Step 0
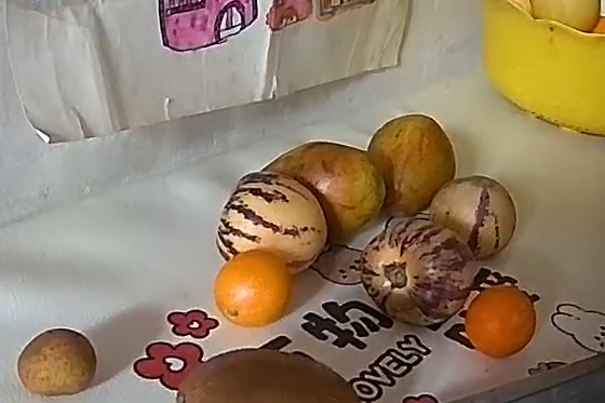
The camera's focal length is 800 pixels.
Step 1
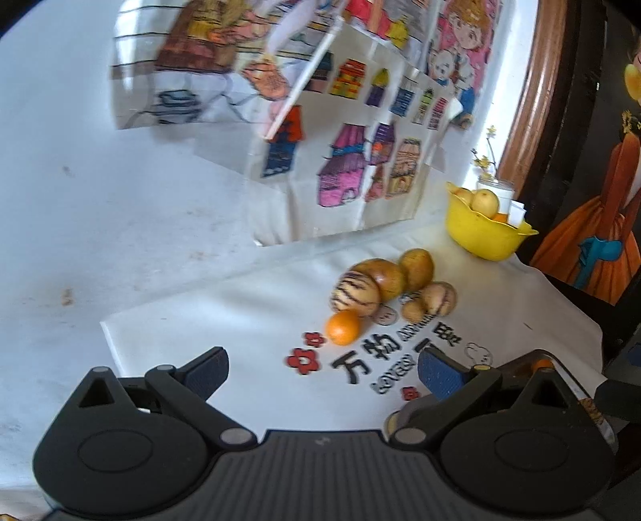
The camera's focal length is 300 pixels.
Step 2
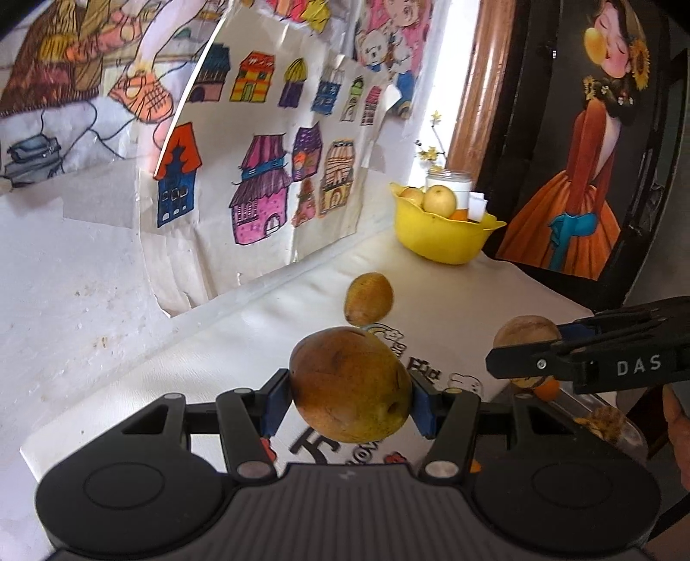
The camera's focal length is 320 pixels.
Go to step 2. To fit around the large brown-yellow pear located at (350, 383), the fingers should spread 2 inches.
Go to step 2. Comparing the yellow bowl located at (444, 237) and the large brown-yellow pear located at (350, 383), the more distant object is the yellow bowl.
